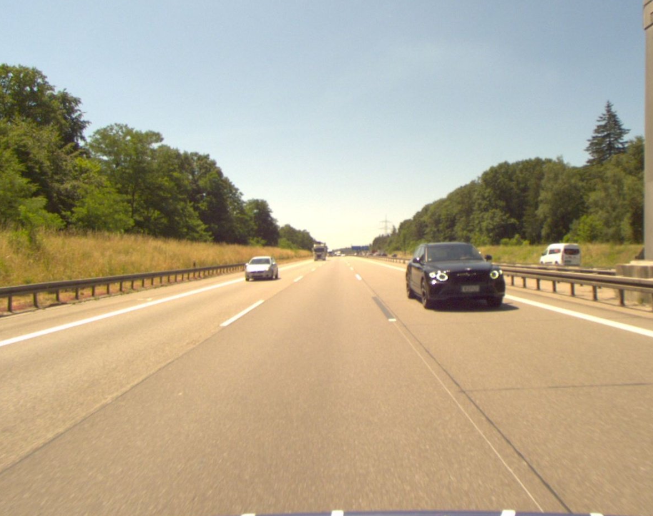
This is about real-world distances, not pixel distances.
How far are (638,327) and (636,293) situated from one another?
1595 millimetres

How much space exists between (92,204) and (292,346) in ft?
136

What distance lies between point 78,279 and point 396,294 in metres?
14.3

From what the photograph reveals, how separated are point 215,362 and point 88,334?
509cm

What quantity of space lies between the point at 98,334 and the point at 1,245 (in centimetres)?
1260

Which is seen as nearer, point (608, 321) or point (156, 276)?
point (608, 321)

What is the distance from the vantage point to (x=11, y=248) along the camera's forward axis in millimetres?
21879

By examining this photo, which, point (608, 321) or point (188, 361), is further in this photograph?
point (608, 321)

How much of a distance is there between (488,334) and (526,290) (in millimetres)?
9558

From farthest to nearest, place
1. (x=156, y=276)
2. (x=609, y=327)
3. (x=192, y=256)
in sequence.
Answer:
(x=192, y=256) > (x=156, y=276) > (x=609, y=327)

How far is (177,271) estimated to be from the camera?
31.1 m

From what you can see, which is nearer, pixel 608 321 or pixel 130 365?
pixel 130 365

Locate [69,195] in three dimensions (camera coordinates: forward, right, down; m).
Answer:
(51.64, -25.94, -6.30)

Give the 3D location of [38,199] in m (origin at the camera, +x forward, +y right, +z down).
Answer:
(36.31, -20.43, -4.11)

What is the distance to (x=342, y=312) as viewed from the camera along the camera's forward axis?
1379 cm

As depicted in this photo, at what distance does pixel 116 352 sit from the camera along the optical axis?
30.0 ft

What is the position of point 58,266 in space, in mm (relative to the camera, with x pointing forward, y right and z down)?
(23680, -12378, 386)

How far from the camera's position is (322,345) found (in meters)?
9.23

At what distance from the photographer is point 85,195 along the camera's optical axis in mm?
51512

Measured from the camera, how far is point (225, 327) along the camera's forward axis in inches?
460

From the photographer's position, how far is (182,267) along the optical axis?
37.8 metres

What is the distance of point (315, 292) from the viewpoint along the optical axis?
67.6 ft

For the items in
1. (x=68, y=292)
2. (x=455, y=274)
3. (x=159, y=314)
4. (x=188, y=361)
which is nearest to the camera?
(x=188, y=361)
